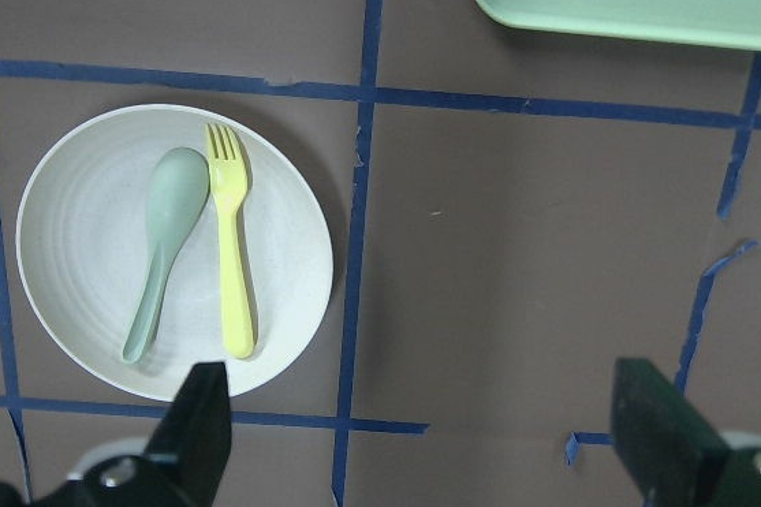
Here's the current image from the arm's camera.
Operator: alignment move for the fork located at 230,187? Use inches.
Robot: left 4, up 0
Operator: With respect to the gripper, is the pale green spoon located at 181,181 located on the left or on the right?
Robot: left
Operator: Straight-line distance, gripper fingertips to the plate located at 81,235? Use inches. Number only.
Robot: 13
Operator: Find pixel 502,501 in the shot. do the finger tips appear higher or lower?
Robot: higher
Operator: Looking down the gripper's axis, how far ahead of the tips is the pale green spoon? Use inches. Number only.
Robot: 10
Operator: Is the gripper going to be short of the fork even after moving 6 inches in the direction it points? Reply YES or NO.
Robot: YES
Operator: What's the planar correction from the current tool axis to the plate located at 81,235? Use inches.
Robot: left 8, down 1
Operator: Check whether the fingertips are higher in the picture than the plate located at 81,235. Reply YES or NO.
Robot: NO
